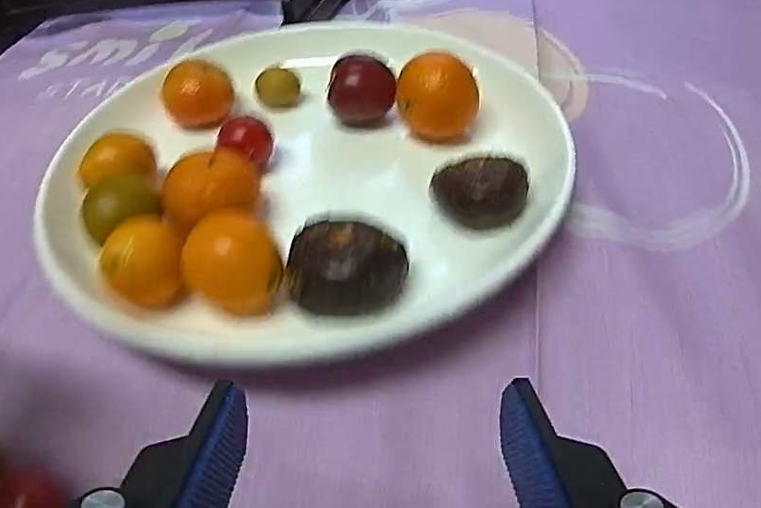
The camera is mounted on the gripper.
**closest to cam between the white oval plate and the orange at pixel (231, 262)?**
The orange, I think.

**the orange at pixel (231, 262), width
I need it in centimeters.**
I'd put it at 3.9cm.

**How far is the red tomato at pixel (241, 133) from where the picture was taken in centimeters?**
Depth: 27.8cm.

